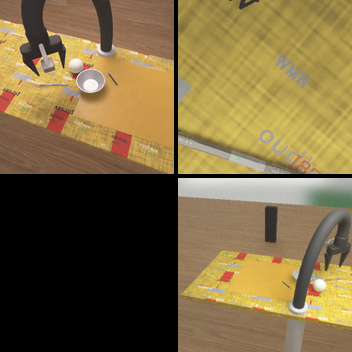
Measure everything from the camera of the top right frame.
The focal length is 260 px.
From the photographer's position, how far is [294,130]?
200 mm

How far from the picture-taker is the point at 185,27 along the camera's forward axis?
179 mm

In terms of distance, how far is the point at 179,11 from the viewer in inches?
7.01

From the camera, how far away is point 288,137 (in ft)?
0.653

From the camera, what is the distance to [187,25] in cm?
18.0

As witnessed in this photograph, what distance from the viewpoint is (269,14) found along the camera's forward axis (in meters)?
0.191

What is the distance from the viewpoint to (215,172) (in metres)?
0.190

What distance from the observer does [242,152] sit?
0.634 feet
